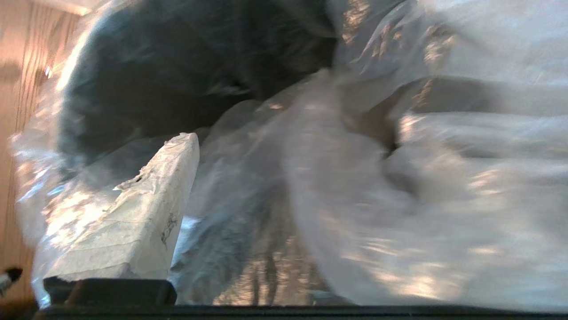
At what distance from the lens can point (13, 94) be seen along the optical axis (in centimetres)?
51.2

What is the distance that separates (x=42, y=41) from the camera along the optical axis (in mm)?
492

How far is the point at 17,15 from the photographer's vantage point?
1.629 feet

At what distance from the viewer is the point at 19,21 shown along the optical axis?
0.497m

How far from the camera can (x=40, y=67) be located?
0.497 m

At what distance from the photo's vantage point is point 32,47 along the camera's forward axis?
19.54 inches

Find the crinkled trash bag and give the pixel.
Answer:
[355,177]

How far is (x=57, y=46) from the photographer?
0.489 metres
